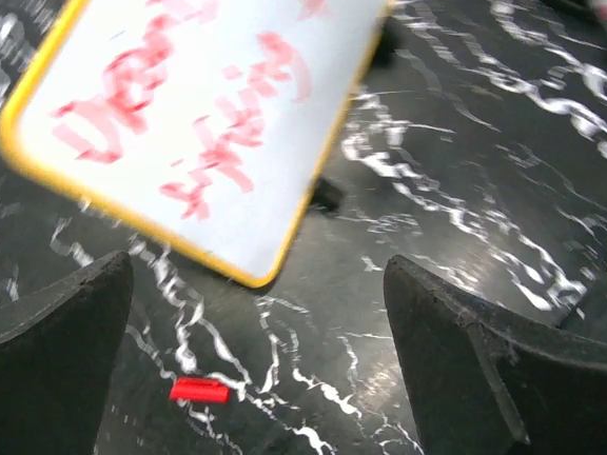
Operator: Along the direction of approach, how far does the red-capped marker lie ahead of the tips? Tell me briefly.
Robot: The red-capped marker is 28 mm ahead.
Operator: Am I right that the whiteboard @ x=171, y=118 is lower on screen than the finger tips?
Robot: No.
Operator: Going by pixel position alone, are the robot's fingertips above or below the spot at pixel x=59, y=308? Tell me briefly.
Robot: The robot's fingertips appear above the spot at pixel x=59, y=308 in the image.
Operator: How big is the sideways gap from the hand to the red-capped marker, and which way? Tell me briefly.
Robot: Maybe 50 mm to the left.
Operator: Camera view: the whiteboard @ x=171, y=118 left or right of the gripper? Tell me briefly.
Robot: The whiteboard @ x=171, y=118? left.
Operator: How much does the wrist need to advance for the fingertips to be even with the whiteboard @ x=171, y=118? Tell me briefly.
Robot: About 114 mm along the axis.
